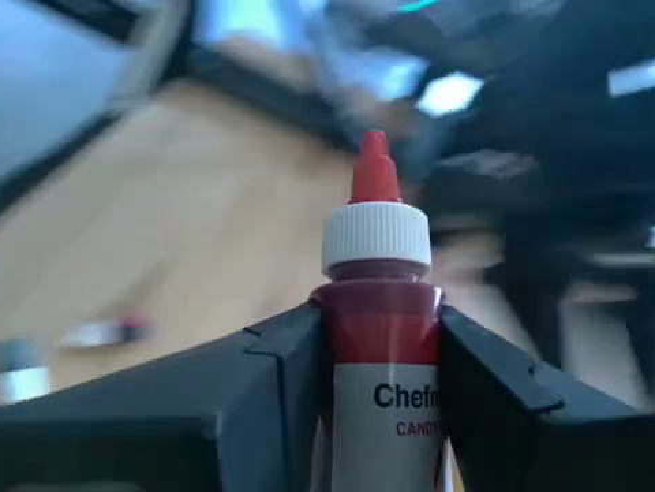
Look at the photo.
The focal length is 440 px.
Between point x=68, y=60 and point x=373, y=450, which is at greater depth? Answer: point x=68, y=60
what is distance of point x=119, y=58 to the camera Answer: 51.1 cm
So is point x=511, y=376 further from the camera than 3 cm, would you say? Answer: yes
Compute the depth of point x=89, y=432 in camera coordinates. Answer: 3.6 cm
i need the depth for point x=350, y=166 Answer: 54.1 cm
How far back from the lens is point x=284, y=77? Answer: 57.8 cm
